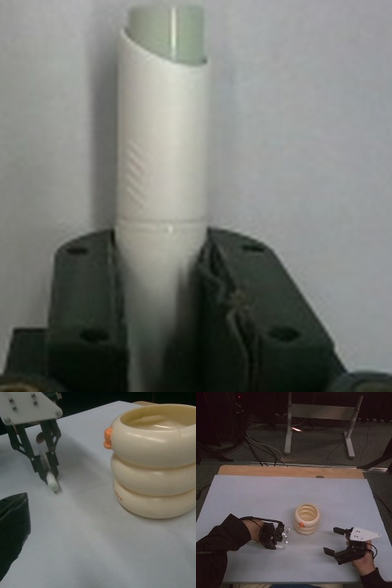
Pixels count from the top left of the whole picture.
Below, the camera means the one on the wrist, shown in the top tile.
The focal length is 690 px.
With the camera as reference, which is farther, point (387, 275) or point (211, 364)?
point (387, 275)

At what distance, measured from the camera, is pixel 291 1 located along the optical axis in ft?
0.380

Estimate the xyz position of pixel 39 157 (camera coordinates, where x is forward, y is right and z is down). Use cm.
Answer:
(11.2, -2.6, -0.6)

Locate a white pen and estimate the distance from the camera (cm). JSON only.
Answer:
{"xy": [160, 186], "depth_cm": 8.8}

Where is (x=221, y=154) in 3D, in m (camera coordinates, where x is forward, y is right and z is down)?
(0.116, 0.004, -0.007)

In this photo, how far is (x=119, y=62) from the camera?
0.089 m

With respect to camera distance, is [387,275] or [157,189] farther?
[387,275]

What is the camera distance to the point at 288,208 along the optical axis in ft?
0.389

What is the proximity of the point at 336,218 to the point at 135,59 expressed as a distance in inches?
1.95

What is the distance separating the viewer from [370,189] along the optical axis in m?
0.120

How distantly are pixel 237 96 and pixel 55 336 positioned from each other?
0.056 meters

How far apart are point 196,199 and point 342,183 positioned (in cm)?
3.7

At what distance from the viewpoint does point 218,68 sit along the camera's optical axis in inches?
4.53

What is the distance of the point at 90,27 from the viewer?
111mm

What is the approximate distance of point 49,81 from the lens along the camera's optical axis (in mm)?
111

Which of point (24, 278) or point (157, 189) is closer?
point (157, 189)

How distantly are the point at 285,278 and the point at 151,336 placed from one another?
1.9 centimetres

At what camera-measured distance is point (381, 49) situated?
0.119 meters
